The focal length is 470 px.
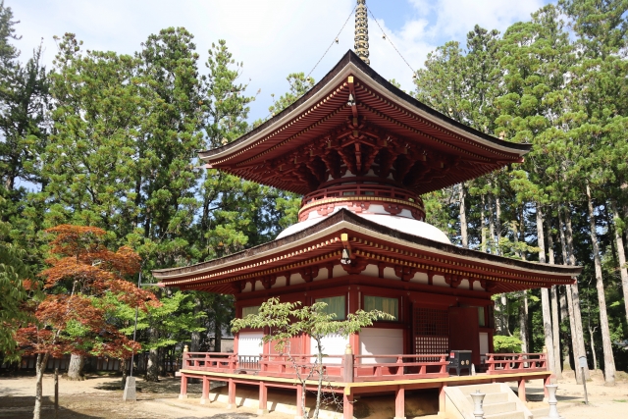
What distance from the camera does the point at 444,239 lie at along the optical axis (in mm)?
18859

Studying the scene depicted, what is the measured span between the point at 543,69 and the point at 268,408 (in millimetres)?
32056

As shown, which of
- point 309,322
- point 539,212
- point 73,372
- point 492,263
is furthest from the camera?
point 539,212

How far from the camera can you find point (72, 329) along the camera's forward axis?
882 inches

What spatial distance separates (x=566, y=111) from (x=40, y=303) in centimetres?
3416

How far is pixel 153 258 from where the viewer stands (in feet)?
99.7

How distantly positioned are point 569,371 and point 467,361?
30060 mm

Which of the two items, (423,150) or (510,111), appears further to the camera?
(510,111)

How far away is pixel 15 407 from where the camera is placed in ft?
55.4

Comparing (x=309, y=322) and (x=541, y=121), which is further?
(x=541, y=121)

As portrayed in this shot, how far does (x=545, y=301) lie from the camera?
30906 millimetres

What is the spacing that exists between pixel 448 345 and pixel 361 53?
14.5 meters

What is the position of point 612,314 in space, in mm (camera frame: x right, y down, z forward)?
(25667, 9019, 40562)

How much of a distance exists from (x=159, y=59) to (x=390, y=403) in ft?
102

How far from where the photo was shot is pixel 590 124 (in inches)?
1214

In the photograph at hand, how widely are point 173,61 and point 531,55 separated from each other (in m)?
27.0

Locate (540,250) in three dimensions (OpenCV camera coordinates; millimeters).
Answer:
(14901, 2715, 31109)

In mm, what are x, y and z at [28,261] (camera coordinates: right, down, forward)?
(-18705, 3413, 30984)

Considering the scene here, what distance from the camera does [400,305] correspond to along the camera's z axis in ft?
50.3

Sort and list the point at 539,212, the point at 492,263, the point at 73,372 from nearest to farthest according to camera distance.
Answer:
the point at 492,263 → the point at 73,372 → the point at 539,212

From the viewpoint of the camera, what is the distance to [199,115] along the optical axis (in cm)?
3653

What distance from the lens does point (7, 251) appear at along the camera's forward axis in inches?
317

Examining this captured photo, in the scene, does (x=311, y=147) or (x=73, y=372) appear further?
(x=73, y=372)
